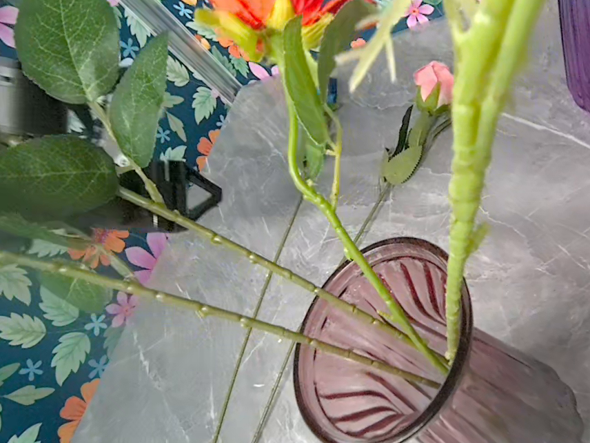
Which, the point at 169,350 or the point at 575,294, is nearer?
the point at 575,294

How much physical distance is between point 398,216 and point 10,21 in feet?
2.238

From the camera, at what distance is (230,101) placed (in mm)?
1094

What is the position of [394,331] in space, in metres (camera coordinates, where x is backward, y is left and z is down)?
(-0.250, -0.056, 0.057)

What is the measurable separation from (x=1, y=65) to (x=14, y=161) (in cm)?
22.9

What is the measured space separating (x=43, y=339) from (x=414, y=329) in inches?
30.01

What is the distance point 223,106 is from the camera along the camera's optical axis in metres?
1.102

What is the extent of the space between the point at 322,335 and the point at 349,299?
0.074ft

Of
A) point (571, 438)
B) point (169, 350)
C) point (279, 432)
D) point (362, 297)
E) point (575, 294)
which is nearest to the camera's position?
point (362, 297)

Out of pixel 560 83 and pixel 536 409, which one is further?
pixel 560 83

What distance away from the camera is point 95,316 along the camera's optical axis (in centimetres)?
90.8

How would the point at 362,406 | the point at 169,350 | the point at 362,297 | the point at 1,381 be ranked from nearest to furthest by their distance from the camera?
the point at 362,406, the point at 362,297, the point at 169,350, the point at 1,381

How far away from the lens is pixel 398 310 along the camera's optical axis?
0.236 m

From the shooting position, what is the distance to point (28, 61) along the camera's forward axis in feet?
0.828

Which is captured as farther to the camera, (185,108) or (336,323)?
(185,108)

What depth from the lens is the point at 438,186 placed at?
52.1 cm

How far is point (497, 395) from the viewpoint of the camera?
0.736 ft

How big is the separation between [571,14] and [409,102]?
28.8 cm

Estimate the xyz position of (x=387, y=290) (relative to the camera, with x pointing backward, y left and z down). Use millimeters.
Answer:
(-244, -51, 35)

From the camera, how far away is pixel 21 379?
835 millimetres

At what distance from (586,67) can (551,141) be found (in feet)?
0.269

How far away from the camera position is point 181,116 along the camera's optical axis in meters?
1.041

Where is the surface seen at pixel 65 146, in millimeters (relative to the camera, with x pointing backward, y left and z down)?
(-237, 94, -30)
